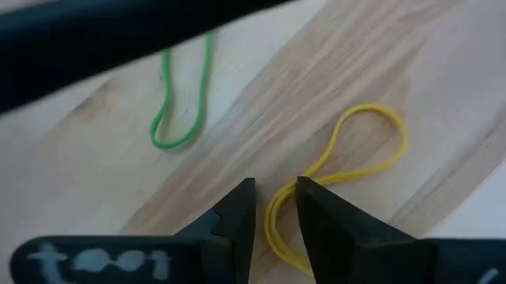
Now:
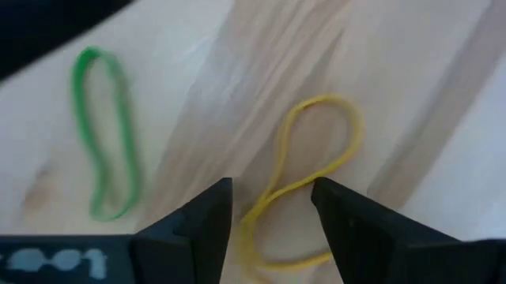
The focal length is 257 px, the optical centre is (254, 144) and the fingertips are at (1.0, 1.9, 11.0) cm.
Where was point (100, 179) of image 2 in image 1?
[163, 106]
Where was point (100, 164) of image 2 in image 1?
[167, 93]
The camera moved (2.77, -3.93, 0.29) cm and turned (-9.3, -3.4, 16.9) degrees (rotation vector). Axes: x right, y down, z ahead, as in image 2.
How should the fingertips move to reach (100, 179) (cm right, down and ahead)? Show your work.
In image 1: (163, 106)
Lens distortion: small
With the camera's turn undone = (163, 106) rotated by (9.3, 3.4, -16.9) degrees = (164, 90)
Parallax in y = 90 - 179 = -89 px
Pixels from centre = 90 - 144 = -54 px
Depth = (focal length * move down - pixels from centre * move ahead) / parallax = (257 * (-3.93) - (-54) * 0.29) / (-89) = (-1010.01 - (-15.66)) / (-89) = -994.35 / (-89) = 11.2 cm
Right of the camera = (x - centre x) * depth / focal length = (100 - 254) * 11.2 / 257 = -6.7 cm
Down from the camera = (y - centre y) * depth / focal length = (179 - 144) * 11.2 / 257 = 1.5 cm
Offset = (right, down, depth) - fingertips = (-6.7, 1.5, 11.2) - (1.0, 1.9, 11.0) = (-7.7, -0.4, 0.2) cm
Between the fingers? no
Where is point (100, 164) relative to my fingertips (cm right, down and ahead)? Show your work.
In image 1: (167, 93)
Lens distortion: small
With the camera's turn undone = (167, 93) rotated by (9.3, 3.4, -16.9) degrees = (163, 76)
Parallax in y = 76 - 164 = -88 px
Pixels from centre = 76 - 144 = -68 px
Depth = (focal length * move down - pixels from centre * move ahead) / parallax = (257 * (-3.93) - (-68) * 0.29) / (-88) = (-1010.01 - (-19.72)) / (-88) = -990.29 / (-88) = 11.3 cm
Right of the camera = (x - centre x) * depth / focal length = (100 - 254) * 11.3 / 257 = -6.8 cm
Down from the camera = (y - centre y) * depth / focal length = (164 - 144) * 11.3 / 257 = 0.9 cm
Offset = (right, down, depth) - fingertips = (-6.8, 0.9, 11.3) - (1.0, 1.9, 11.0) = (-7.8, -1.0, 0.3) cm
Between the fingers? no
